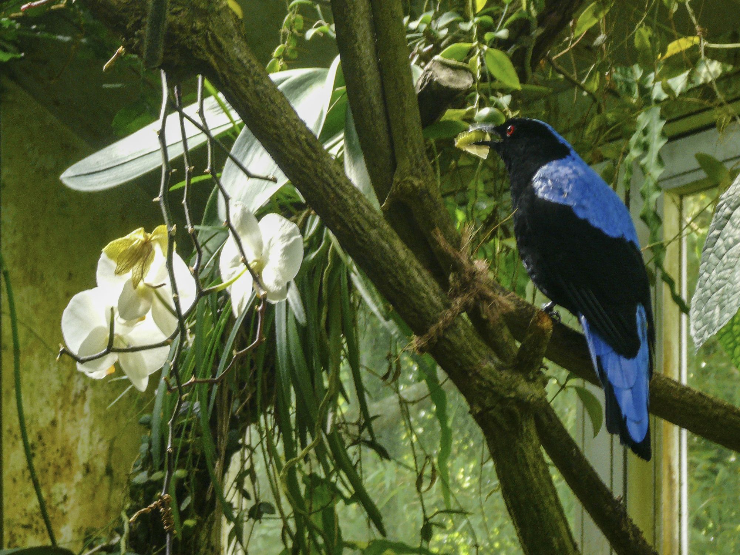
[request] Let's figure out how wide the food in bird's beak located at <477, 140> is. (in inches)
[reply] Looks like 0.9 in.
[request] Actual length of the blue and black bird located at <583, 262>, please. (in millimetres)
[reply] Looks like 231 mm.
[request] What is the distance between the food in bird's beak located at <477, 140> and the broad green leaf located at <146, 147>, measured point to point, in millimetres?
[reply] Close to 229 mm.
